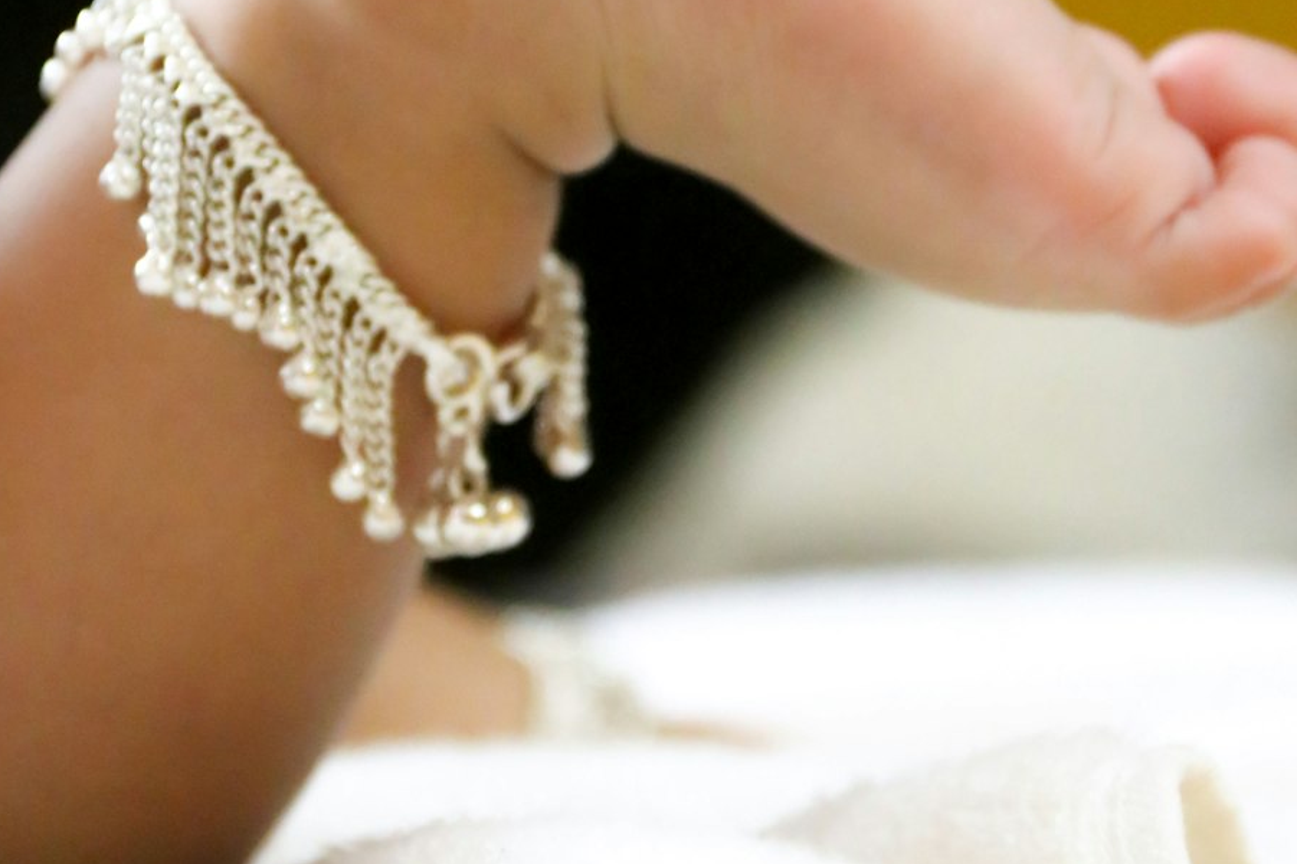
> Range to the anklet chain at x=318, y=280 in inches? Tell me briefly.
The camera sees the anklet chain at x=318, y=280 at a depth of 11.7 inches.
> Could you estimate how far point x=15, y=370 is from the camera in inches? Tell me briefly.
Point x=15, y=370 lies at roughly 11.6 inches from the camera.
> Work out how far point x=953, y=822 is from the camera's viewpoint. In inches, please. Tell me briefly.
Point x=953, y=822 is at a depth of 10.7 inches.
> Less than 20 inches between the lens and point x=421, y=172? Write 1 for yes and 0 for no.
1
